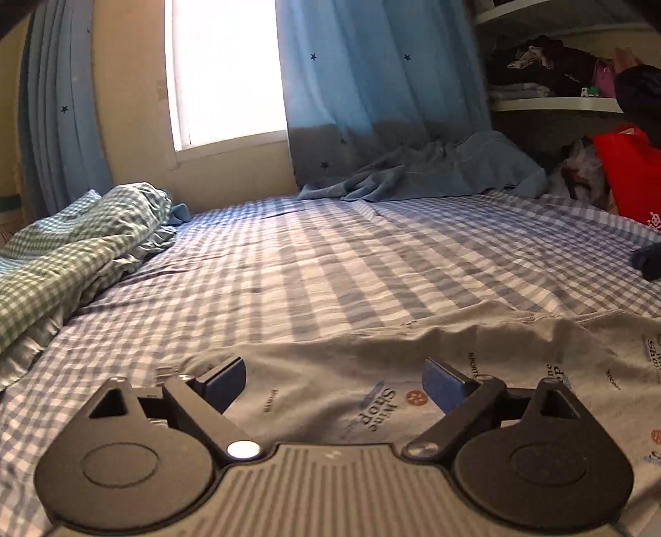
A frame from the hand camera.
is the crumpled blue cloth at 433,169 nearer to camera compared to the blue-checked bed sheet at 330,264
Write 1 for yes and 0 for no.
0
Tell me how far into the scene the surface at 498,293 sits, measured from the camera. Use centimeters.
34.4 centimeters.
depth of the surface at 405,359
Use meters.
The depth is 0.240 meters.
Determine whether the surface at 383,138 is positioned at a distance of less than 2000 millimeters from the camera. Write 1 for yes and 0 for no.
1
